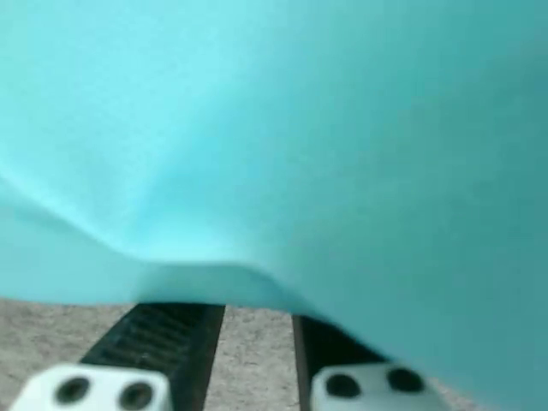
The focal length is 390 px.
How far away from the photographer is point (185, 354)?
0.084 m

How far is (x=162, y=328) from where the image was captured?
0.301 feet

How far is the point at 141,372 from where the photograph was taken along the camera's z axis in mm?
77

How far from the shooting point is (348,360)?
0.279 ft

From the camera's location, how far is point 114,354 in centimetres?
8.3

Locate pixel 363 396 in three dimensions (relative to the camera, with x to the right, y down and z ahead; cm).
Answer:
(1.5, 3.5, 7.1)

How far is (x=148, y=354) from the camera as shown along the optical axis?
3.30 inches

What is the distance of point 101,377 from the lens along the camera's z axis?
74 mm

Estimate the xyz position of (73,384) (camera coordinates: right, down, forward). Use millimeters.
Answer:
(-39, 34, 73)

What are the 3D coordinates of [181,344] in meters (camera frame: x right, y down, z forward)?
(-0.022, 0.031, 0.087)

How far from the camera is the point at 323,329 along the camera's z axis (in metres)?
0.096

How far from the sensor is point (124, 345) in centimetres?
8.6
